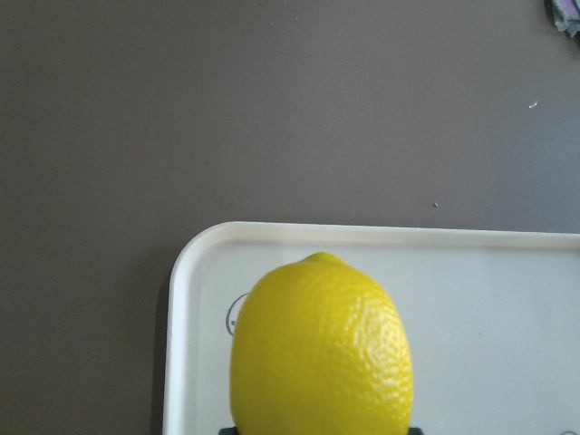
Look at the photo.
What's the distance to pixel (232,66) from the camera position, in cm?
26 cm
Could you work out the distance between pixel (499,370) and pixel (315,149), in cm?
18 cm
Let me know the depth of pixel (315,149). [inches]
10 in
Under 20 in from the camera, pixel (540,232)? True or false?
true
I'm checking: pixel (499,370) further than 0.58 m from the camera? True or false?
false
